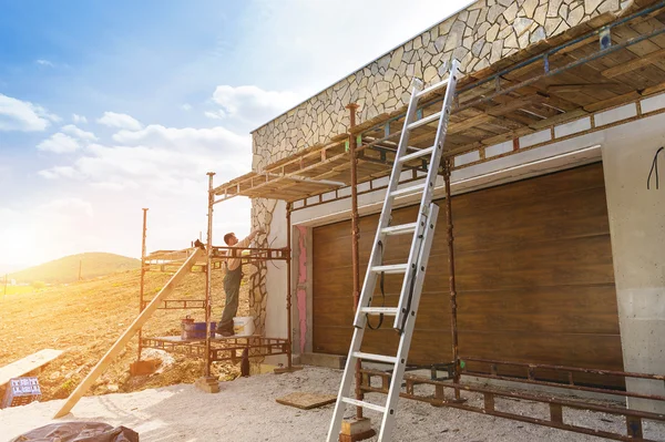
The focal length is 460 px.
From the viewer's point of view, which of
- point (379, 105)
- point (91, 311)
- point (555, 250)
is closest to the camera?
point (555, 250)

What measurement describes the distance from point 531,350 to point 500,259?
1.29 meters

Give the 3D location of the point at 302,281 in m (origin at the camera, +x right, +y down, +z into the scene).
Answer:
(-0.66, 1.32, 9.91)

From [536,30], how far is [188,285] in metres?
20.5

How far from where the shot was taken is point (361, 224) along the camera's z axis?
8.94m

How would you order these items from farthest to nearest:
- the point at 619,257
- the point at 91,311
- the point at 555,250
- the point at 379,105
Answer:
the point at 91,311 > the point at 379,105 > the point at 555,250 > the point at 619,257

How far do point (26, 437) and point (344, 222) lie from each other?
256 inches

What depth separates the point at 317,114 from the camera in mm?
9812

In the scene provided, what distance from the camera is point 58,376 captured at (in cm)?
1130

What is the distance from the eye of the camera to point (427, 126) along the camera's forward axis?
503 cm

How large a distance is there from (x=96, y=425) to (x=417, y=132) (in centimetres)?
423

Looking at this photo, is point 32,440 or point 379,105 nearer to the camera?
point 32,440

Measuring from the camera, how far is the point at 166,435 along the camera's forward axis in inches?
198

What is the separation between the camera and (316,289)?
9.84m

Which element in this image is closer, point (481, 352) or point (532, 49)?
point (532, 49)

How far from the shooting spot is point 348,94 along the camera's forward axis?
9.17m

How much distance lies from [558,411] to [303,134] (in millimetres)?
7641

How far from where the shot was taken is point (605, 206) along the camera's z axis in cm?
559

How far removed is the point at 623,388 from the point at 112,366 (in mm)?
11458

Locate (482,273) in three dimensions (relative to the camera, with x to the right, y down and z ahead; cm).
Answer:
(222, 77, 680)

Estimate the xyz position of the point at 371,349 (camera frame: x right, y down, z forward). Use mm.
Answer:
(730, 2385, 8523)

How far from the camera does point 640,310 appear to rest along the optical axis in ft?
15.7

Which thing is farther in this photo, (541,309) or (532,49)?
(541,309)
